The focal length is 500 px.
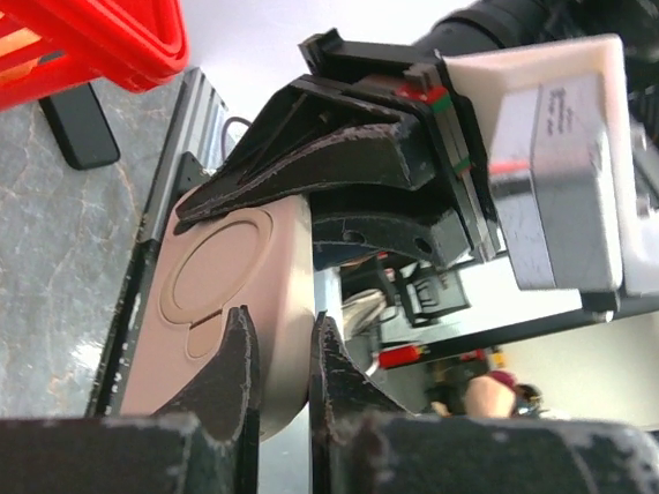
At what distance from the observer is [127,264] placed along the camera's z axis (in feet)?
1.66

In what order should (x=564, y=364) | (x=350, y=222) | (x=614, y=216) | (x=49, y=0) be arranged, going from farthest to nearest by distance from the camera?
(x=564, y=364) > (x=350, y=222) > (x=49, y=0) > (x=614, y=216)

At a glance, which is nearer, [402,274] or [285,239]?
[285,239]

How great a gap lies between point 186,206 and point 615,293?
0.17 meters

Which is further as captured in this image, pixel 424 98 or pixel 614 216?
pixel 424 98

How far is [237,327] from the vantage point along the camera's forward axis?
11.9 cm

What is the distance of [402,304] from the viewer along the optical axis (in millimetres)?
4187

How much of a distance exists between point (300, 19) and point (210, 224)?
64.5 cm

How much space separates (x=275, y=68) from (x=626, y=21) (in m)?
0.71

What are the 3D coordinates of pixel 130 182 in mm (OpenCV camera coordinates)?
(-226, -73, 553)

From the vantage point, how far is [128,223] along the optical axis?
1.732 ft

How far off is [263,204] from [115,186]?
38.5 cm

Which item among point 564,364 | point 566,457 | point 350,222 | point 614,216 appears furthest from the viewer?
point 564,364

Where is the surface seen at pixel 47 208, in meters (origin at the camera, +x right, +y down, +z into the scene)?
(-0.251, -0.035, 0.426)

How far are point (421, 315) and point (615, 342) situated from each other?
1.45 m

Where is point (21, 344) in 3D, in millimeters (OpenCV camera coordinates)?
(-236, 75, 363)

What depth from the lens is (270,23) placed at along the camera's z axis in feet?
2.51

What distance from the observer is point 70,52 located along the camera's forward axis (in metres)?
0.18

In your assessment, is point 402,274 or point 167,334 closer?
point 167,334

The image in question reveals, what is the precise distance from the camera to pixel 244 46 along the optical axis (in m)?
0.79

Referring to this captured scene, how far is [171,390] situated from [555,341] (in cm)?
437.6

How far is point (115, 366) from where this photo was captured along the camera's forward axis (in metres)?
0.45

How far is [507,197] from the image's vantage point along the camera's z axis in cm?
11.6
